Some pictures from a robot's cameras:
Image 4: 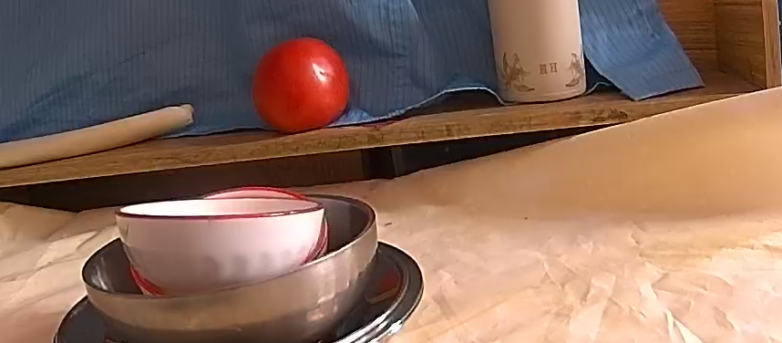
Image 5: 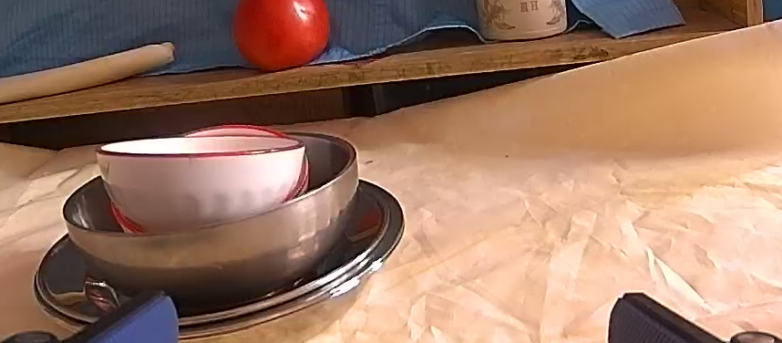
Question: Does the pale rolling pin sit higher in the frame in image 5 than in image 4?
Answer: yes

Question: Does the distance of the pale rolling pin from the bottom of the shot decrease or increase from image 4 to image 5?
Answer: increase

